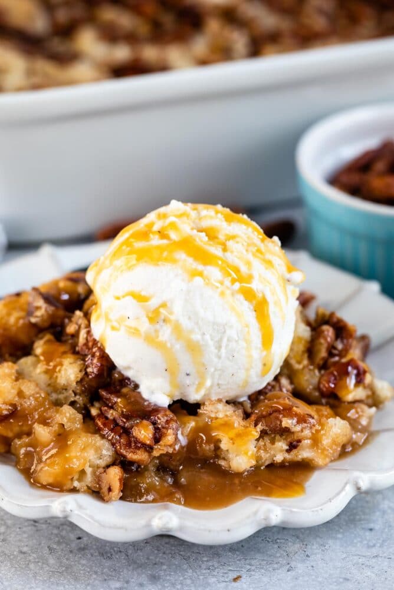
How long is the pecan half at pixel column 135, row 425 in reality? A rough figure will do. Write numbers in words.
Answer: Three centimetres.
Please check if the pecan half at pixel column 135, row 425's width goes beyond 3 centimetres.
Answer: No.
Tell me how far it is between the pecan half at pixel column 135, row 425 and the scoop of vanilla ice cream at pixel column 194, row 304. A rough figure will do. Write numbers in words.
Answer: Four centimetres.
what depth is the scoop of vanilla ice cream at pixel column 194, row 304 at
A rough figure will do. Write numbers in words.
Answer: Thirty-four centimetres.
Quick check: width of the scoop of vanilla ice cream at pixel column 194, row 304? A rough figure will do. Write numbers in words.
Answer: Six centimetres.
